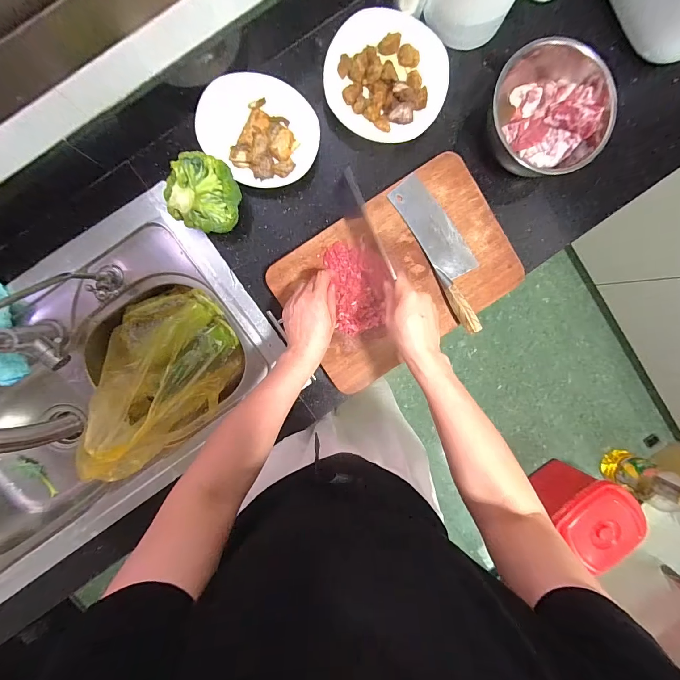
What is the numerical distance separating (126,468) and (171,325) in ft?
0.782

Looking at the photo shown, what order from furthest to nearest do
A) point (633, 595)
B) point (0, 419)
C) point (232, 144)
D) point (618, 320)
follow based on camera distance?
1. point (633, 595)
2. point (618, 320)
3. point (0, 419)
4. point (232, 144)

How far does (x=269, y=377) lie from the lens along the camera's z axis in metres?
0.457

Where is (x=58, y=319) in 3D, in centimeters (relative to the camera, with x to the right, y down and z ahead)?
(-49.1, -3.6, 59.0)

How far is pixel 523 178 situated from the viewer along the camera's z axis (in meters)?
0.604

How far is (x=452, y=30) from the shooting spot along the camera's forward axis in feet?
1.840

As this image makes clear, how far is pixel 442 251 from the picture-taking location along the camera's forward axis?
1.924 ft

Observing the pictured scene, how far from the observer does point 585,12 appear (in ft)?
1.905

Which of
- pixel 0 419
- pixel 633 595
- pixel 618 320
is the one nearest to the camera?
pixel 0 419

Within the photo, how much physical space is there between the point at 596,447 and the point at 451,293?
1.386m

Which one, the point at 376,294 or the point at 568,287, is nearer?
the point at 376,294

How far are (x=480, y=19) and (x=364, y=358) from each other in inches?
22.80

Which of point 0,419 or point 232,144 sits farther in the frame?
point 0,419

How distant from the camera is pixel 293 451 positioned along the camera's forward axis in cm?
55.9

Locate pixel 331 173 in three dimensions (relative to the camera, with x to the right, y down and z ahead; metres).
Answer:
(-0.015, -0.289, 0.586)

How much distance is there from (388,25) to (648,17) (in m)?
0.434

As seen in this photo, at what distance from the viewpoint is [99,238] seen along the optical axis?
1.901 feet

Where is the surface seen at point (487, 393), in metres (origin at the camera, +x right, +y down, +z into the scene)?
(0.619, 0.226, 1.416)

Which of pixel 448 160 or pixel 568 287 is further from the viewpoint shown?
pixel 568 287

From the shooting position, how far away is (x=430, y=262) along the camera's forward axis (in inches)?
23.11

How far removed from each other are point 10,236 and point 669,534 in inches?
87.08

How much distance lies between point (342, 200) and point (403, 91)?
19.0cm

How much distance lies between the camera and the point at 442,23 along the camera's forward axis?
55.4 cm
